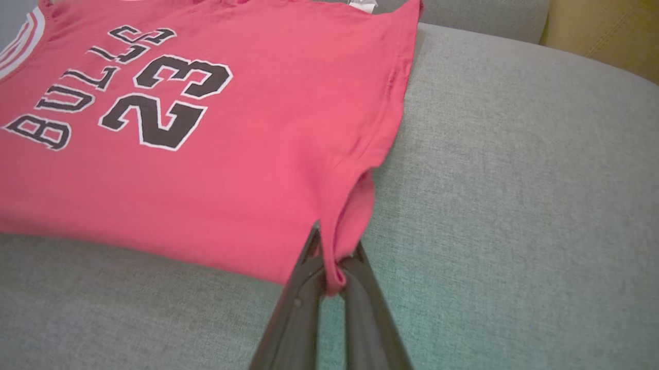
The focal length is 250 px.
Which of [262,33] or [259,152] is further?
[262,33]

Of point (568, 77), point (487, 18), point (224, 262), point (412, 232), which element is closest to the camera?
point (224, 262)

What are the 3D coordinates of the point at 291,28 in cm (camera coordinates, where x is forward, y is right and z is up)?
(23.6, -3.7, 16.7)

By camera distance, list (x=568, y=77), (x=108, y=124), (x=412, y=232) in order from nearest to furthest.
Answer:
(x=412, y=232), (x=108, y=124), (x=568, y=77)

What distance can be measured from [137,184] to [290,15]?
0.217 m

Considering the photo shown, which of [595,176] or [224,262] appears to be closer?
[224,262]

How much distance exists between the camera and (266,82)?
7.76 inches

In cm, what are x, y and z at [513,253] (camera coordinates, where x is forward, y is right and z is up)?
(15.1, 11.1, -2.9)

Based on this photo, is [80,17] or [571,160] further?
[80,17]

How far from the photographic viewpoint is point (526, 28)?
0.363 m

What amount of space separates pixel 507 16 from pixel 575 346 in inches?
17.12

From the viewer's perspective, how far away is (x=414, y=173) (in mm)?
172

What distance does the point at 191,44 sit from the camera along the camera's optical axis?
221mm

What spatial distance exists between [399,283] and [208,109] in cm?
17.6

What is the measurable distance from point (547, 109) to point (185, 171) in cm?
27.6

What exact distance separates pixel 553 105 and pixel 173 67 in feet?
1.033

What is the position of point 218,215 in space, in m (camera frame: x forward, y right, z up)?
(0.144, -0.063, -0.005)

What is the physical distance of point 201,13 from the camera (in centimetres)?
25.1

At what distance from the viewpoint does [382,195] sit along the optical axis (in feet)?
0.541

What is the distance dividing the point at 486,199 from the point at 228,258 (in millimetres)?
162

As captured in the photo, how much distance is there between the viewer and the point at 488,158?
0.177 metres

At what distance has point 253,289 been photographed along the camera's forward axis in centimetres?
14.5

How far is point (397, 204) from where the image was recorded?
16.3cm
